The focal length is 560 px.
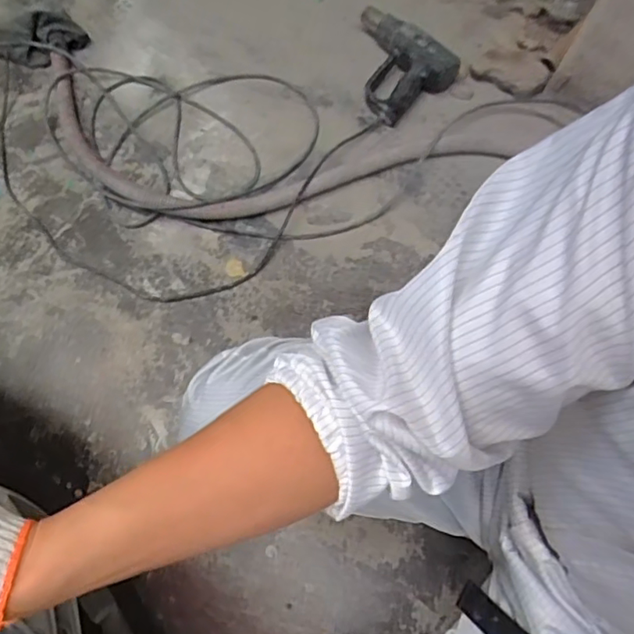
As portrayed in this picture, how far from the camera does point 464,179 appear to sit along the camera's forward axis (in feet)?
3.541

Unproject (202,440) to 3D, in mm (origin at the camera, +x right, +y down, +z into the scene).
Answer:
(-68, 74, 324)

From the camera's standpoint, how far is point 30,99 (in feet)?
3.667

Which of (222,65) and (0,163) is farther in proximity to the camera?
(222,65)

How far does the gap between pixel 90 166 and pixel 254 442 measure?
2.948ft

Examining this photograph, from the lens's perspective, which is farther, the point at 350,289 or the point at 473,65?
the point at 473,65

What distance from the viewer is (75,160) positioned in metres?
1.054

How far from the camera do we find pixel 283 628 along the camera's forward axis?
2.566ft

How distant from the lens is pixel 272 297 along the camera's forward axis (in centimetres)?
96.7

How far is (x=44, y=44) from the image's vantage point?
1.098 m

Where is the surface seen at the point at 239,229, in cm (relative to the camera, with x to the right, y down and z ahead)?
(-14.5, -16.1, 101.7)

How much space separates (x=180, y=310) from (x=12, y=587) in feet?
2.372

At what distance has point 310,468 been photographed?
332 millimetres

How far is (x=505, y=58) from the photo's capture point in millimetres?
1163

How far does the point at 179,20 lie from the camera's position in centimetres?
118.8

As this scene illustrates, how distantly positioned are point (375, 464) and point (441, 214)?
787mm

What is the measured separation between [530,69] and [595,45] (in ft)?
0.395

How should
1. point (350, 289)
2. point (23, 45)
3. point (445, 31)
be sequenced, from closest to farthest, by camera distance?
point (350, 289), point (23, 45), point (445, 31)

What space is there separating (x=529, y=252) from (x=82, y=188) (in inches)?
37.74

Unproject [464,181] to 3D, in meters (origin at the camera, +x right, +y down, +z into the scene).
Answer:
(0.270, -0.252, 1.077)

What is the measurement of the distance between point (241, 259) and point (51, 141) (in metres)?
0.470

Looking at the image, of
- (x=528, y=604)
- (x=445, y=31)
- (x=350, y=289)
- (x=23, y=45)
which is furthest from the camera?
(x=445, y=31)

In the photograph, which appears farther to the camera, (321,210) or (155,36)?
(155,36)
